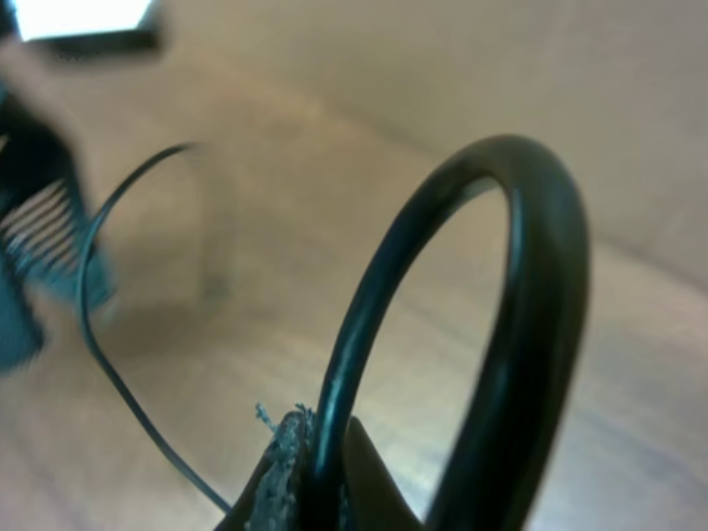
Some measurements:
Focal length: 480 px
depth of pixel [15, 376] (inches): 15.0
depth of pixel [99, 508] (inches): 12.7
depth of pixel [685, 269] (inches): 16.5
